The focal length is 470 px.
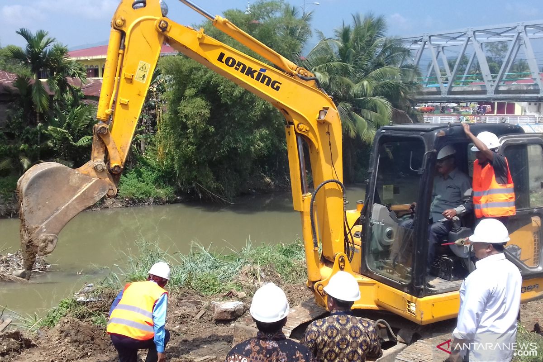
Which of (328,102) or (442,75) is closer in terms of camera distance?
(328,102)

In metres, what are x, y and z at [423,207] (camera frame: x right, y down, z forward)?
(1.40, 0.24, 4.27)

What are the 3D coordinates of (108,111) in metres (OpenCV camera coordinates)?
(-1.40, -0.60, 4.02)

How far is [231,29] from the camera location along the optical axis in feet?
14.9

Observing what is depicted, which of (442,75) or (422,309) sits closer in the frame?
(422,309)

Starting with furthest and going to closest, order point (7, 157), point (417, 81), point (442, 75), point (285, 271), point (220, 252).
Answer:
point (442, 75) > point (417, 81) > point (7, 157) > point (220, 252) > point (285, 271)

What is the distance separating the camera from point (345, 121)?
19.9 metres

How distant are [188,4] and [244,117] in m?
12.4

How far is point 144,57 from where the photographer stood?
418 centimetres

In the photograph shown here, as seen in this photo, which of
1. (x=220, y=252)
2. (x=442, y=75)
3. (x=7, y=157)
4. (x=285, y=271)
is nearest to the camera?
(x=285, y=271)

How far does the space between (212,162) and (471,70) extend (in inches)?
1247

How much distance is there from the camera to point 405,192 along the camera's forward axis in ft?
15.6

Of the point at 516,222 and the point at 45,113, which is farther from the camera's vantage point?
the point at 45,113

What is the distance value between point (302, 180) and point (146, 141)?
16.0m

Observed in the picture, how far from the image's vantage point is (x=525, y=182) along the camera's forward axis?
468 centimetres

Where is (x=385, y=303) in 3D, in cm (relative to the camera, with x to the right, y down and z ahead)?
(112, 121, 458)

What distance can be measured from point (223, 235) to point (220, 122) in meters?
4.68

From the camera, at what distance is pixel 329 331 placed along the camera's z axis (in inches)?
115

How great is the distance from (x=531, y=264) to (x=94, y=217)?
1448 centimetres

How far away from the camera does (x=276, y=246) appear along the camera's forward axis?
9172mm

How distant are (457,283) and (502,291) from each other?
1583 millimetres

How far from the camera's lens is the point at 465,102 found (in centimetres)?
3266

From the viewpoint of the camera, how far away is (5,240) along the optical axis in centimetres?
1292
